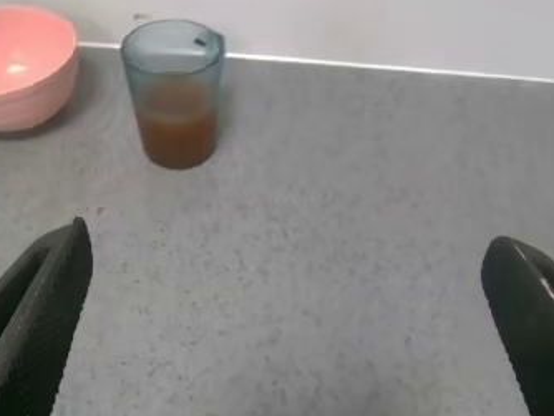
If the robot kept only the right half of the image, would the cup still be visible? no
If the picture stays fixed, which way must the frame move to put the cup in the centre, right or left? left
